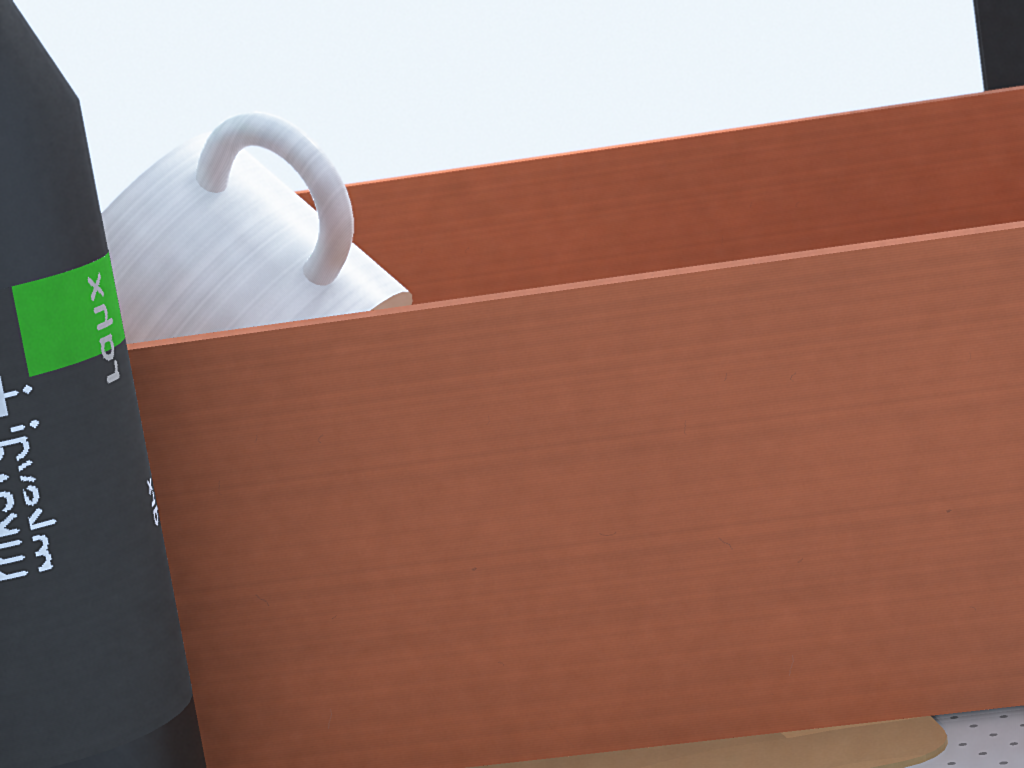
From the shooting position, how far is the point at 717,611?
655 millimetres

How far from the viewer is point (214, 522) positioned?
2.182 feet

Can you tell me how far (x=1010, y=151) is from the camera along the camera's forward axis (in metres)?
0.911

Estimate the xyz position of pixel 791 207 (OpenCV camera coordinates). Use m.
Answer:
(0.099, -0.062, 0.923)

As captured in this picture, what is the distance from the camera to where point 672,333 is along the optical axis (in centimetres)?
64.2

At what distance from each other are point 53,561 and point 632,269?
38.2cm

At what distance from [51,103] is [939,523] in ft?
0.780

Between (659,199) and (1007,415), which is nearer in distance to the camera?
(1007,415)

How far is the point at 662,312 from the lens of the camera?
2.102 feet

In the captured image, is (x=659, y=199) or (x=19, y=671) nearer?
(x=19, y=671)

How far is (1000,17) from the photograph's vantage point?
997mm

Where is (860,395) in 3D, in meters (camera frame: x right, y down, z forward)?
(0.085, 0.003, 0.640)

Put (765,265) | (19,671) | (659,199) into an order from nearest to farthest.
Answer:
(19,671)
(765,265)
(659,199)

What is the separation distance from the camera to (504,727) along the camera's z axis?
2.192 ft

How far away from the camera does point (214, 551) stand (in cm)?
66.7

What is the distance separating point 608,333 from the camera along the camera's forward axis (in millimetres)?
643

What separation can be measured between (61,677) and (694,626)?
0.161 meters

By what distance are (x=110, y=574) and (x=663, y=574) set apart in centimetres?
14.1

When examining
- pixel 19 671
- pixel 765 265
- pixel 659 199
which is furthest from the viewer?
pixel 659 199

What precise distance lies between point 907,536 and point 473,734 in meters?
0.122

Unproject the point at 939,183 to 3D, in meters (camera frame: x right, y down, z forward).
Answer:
(0.150, -0.070, 0.916)

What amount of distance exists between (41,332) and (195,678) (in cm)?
12.8
